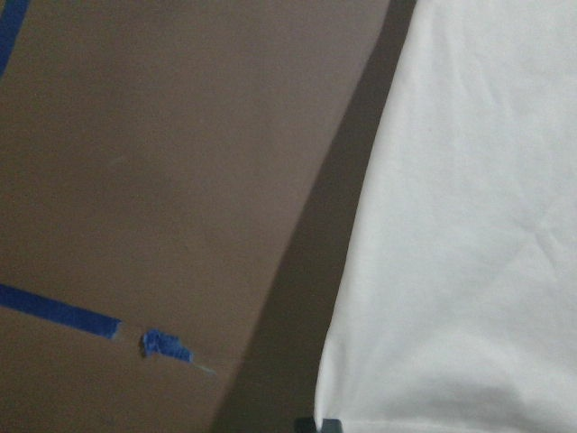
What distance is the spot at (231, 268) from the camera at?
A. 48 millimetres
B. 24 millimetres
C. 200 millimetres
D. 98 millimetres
C
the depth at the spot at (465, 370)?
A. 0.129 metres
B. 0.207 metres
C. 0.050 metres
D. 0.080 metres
B
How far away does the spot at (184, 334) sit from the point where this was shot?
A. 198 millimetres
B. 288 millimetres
A
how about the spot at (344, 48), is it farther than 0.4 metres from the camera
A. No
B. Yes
A
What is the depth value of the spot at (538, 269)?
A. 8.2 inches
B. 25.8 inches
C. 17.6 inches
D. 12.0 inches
A
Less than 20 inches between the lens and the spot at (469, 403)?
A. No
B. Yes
B
